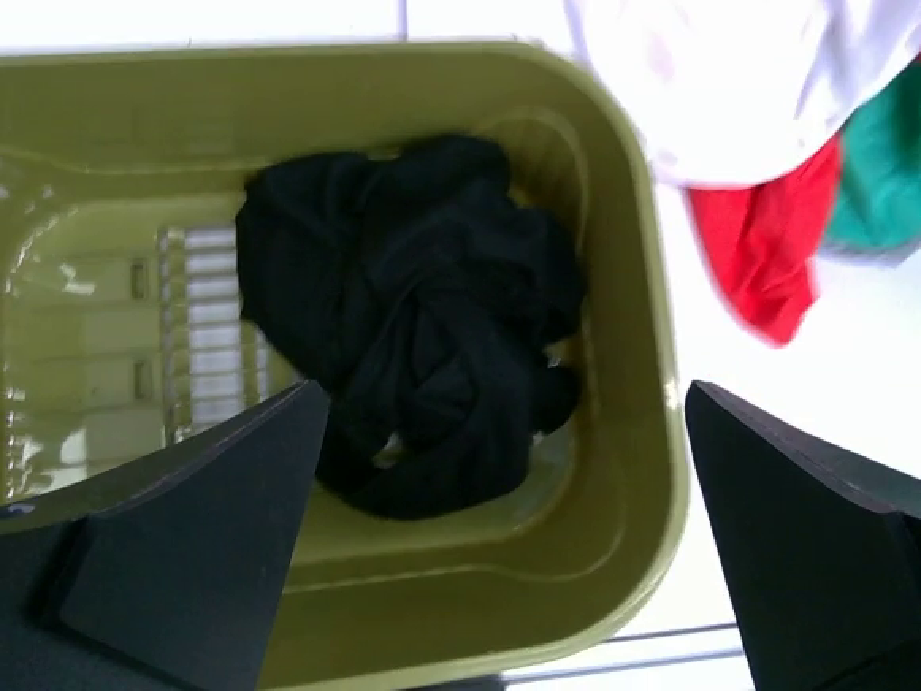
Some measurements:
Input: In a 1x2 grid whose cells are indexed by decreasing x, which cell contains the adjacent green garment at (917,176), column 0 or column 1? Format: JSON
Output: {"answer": "column 0"}
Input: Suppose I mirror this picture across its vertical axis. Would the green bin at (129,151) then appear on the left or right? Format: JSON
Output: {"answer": "right"}
